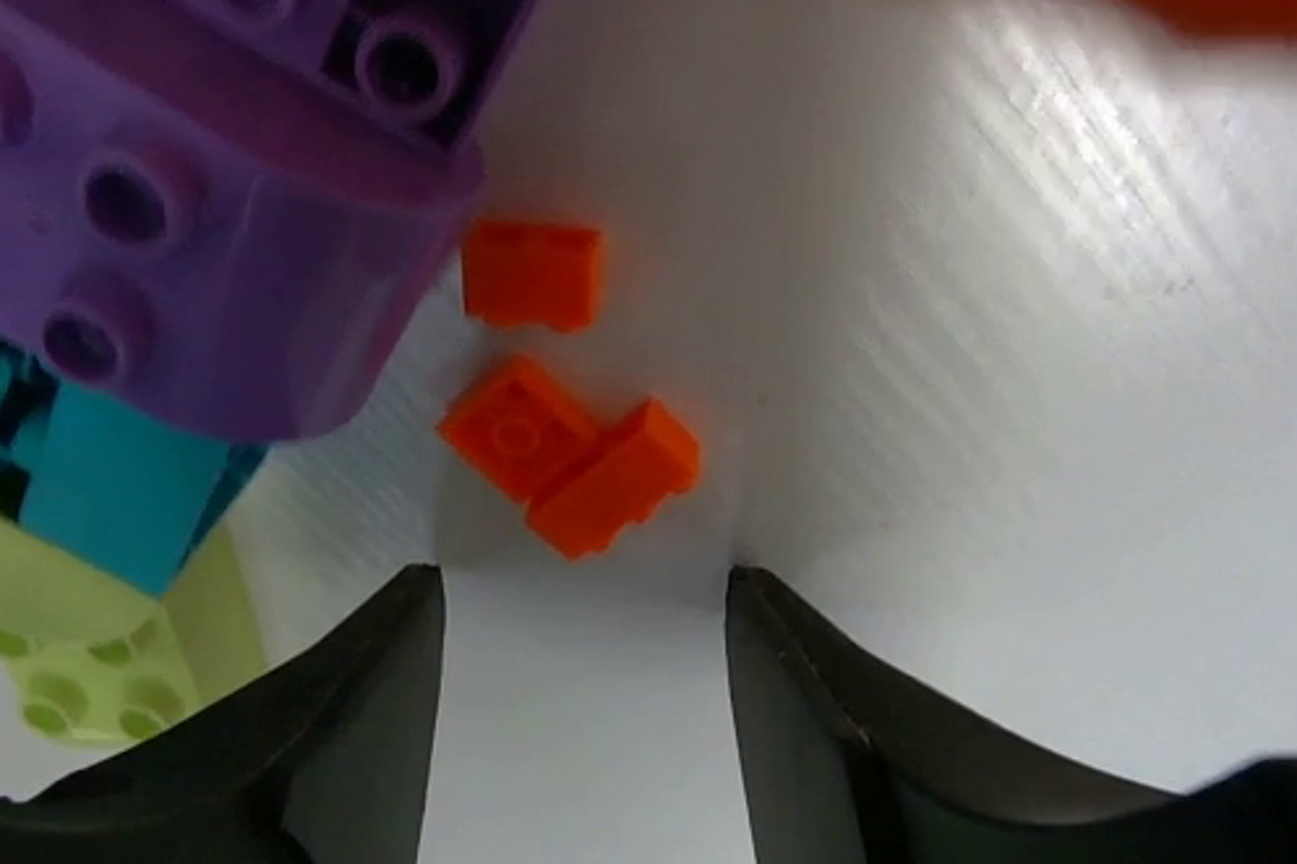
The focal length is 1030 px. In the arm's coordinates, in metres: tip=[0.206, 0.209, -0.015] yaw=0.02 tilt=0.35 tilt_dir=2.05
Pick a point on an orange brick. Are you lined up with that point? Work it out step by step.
Orange brick: at (520, 432)
Spot straight below the gripper: (586, 567)
Error right in the picture ≈ -0.007 m
Error up in the picture ≈ 0.025 m
Picture right, in the arm's axes = (cos(yaw), sin(yaw)) = (cos(0.02), sin(0.02)) = (1.000, 0.020)
Picture up, in the arm's axes = (-sin(yaw), cos(yaw)) = (-0.020, 1.000)
Move = error right * picture right + error up * picture up = -0.007 * (1.000, 0.020) + 0.025 * (-0.020, 1.000) = (-0.007, 0.025) m
Target = tip + move = (0.206, 0.209) + (-0.007, 0.025) = (0.199, 0.234) m
Length of the move = sqrt((-0.007)^2 + 0.025^2) = 0.026 m
Lined up (within 0.02 m)? 0.026 >= 0.02, so no
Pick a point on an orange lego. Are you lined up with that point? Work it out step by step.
Orange lego: at (533, 275)
Spot straight below the gripper: (586, 567)
Error right in the picture ≈ -0.005 m
Error up in the picture ≈ 0.049 m
Picture right, in the arm's axes = (cos(yaw), sin(yaw)) = (cos(0.02), sin(0.02)) = (1.000, 0.020)
Picture up, in the arm's axes = (-sin(yaw), cos(yaw)) = (-0.020, 1.000)
Move = error right * picture right + error up * picture up = -0.005 * (1.000, 0.020) + 0.049 * (-0.020, 1.000) = (-0.006, 0.049) m
Target = tip + move = (0.206, 0.209) + (-0.006, 0.049) = (0.200, 0.258) m
Length of the move = sqrt((-0.006)^2 + 0.049^2) = 0.049 m
Lined up (within 0.02 m)? 0.049 >= 0.02, so no
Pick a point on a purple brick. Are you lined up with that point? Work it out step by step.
Purple brick: at (56, 157)
Spot straight below the gripper: (586, 567)
Error right in the picture ≈ -0.039 m
Error up in the picture ≈ 0.072 m
Picture right, in the arm's axes = (cos(yaw), sin(yaw)) = (cos(0.02), sin(0.02)) = (1.000, 0.020)
Picture up, in the arm's axes = (-sin(yaw), cos(yaw)) = (-0.020, 1.000)
Move = error right * picture right + error up * picture up = -0.039 * (1.000, 0.020) + 0.072 * (-0.020, 1.000) = (-0.040, 0.071) m
Target = tip + move = (0.206, 0.209) + (-0.040, 0.071) = (0.166, 0.280) m
Length of the move = sqrt((-0.040)^2 + 0.071^2) = 0.081 m
Lined up (within 0.02 m)? 0.081 >= 0.02, so no
